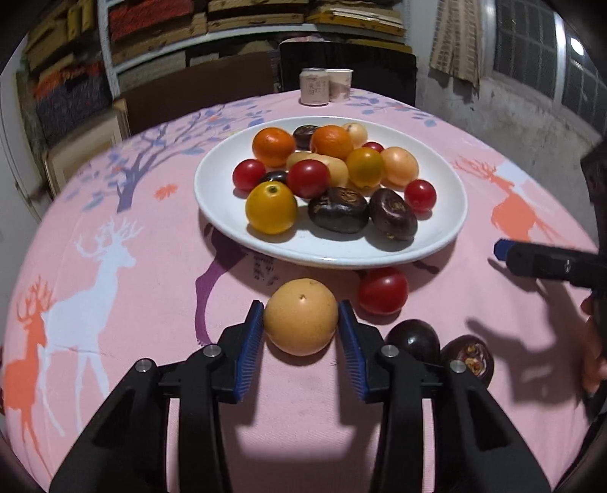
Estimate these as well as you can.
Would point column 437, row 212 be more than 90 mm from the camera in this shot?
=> yes
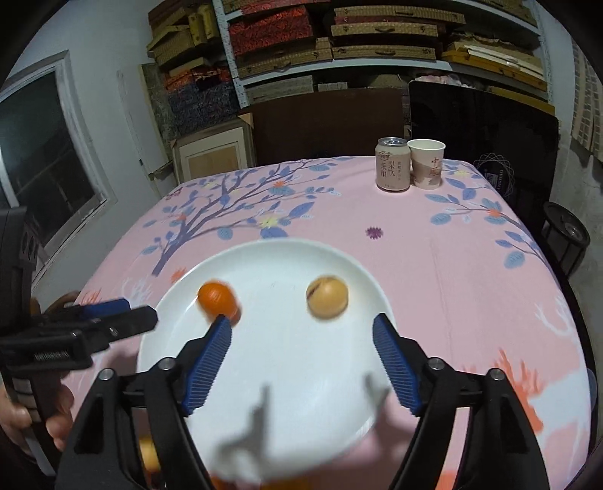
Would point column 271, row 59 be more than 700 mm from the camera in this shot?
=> yes
